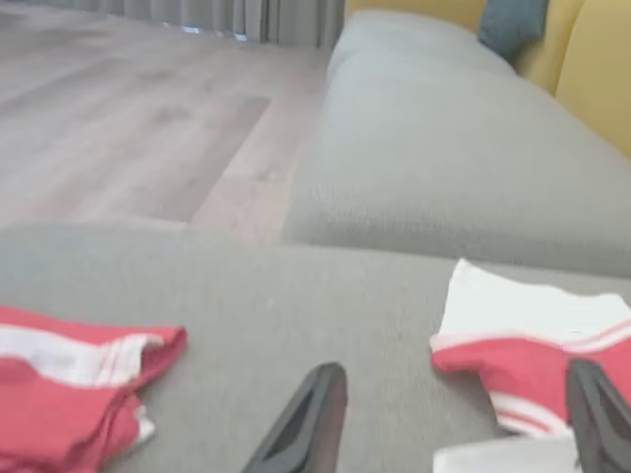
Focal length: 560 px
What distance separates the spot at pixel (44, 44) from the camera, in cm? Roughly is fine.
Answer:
~284 centimetres
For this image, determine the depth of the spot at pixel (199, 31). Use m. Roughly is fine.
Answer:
~3.66 metres
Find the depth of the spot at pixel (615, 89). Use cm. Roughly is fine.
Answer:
~115 centimetres
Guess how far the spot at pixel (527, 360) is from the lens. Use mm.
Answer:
~272 millimetres
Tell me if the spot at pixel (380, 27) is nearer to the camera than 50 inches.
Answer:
no
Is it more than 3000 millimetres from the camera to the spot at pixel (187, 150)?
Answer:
no
